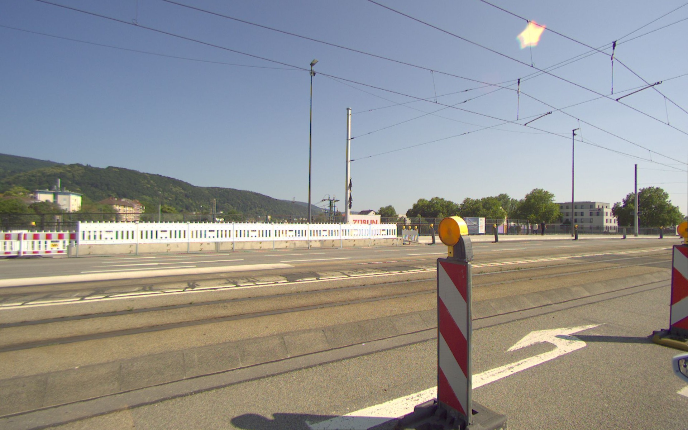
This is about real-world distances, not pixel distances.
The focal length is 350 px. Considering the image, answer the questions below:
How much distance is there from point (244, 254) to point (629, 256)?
14.5 m

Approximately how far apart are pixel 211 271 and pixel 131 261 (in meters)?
5.70

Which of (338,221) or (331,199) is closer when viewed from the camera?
(338,221)

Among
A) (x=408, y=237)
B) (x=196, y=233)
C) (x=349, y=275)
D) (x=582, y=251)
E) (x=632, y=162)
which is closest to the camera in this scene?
(x=349, y=275)

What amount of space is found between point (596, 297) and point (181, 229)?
16.8 meters

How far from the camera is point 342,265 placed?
977 centimetres

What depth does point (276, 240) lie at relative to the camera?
1964cm

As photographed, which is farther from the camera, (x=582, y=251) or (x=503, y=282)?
(x=582, y=251)

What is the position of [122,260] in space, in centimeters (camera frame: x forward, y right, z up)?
(1254, -796, -146)

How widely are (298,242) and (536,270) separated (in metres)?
13.7

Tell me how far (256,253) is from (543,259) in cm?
1123

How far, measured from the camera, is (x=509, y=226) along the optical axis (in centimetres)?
4333

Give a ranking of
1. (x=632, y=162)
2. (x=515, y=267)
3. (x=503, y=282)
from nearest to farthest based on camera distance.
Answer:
(x=503, y=282) → (x=515, y=267) → (x=632, y=162)

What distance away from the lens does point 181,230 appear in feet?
56.7

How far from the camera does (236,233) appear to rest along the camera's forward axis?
1865cm

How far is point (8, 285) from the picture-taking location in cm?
653

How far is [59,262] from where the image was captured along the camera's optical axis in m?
11.7

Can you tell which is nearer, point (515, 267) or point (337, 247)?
point (515, 267)

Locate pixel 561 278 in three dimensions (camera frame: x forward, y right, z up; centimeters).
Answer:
(778, 474, -129)

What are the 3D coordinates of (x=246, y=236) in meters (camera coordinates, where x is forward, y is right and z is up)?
(18.92, -5.38, -0.97)

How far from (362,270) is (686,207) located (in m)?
75.7

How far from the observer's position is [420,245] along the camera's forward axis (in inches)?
815

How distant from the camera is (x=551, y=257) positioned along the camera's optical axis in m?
11.9
